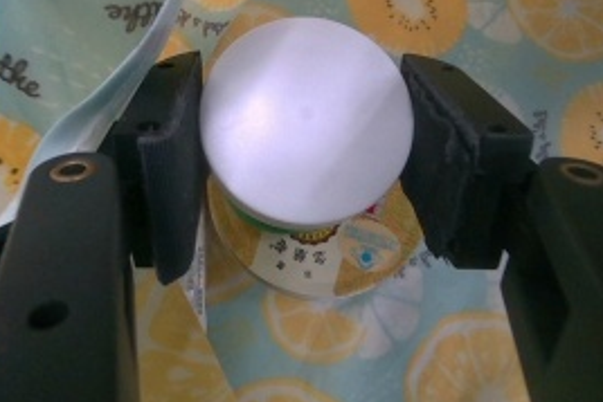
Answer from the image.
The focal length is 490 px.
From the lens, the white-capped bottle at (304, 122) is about 0.08 meters away.
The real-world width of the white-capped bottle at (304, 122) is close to 0.04 meters.
